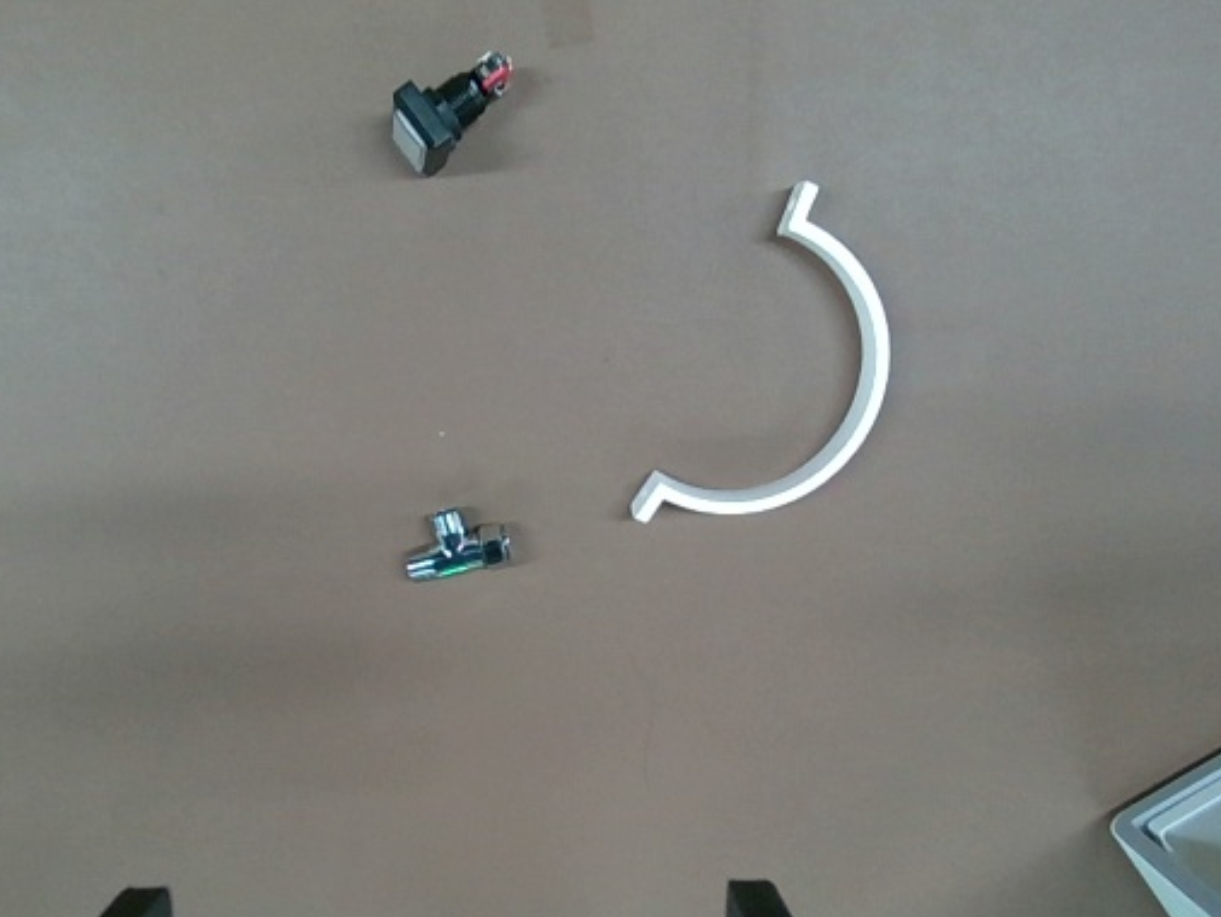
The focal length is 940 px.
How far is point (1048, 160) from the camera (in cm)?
48.2
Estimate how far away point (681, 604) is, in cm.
55.0
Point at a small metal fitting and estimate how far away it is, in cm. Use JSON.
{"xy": [454, 551], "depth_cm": 53.1}
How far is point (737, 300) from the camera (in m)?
0.50
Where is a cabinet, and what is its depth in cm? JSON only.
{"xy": [1217, 853], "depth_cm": 54.3}
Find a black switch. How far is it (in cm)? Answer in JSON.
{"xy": [440, 109], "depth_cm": 44.5}
